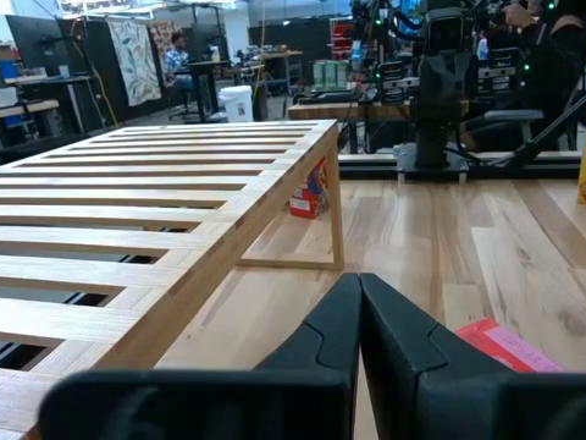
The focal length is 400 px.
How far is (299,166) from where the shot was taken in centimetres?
27.9

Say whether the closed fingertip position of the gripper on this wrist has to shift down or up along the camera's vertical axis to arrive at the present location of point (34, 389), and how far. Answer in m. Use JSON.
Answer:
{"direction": "down", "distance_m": 0.022}

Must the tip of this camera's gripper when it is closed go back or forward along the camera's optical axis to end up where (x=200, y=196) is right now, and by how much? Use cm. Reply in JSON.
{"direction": "forward", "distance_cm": 11.5}

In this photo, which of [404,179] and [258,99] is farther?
[258,99]

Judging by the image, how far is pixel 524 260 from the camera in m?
0.431

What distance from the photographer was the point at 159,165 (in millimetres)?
296

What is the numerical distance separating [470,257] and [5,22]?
4.858 metres

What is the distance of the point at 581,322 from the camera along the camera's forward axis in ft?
1.079

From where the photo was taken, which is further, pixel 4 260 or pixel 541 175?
pixel 541 175

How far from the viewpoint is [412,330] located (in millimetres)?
70

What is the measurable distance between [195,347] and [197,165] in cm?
17.6

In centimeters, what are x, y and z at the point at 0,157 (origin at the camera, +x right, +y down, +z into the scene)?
(-218.8, -47.2, 313.8)

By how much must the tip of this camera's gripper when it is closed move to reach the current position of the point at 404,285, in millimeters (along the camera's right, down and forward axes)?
(101, 50, 308)

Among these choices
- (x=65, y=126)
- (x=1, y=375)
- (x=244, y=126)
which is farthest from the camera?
(x=65, y=126)

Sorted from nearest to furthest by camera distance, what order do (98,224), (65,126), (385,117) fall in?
(98,224) < (385,117) < (65,126)

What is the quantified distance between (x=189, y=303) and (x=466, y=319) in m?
0.294

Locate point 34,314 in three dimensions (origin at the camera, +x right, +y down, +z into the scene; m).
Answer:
(-0.082, 0.030, 0.132)

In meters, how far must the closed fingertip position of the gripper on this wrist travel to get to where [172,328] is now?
0.070

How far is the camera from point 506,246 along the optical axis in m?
0.465

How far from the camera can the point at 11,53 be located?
153.91 inches

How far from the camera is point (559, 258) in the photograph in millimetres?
428

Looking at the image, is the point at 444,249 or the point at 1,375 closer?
the point at 1,375

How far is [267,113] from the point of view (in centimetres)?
625.3

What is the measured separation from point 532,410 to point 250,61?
233.14 inches

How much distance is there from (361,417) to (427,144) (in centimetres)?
54.1

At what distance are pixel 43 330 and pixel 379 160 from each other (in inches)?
29.65

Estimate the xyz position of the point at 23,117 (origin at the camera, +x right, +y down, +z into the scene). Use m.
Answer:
(-2.322, -0.883, 3.605)
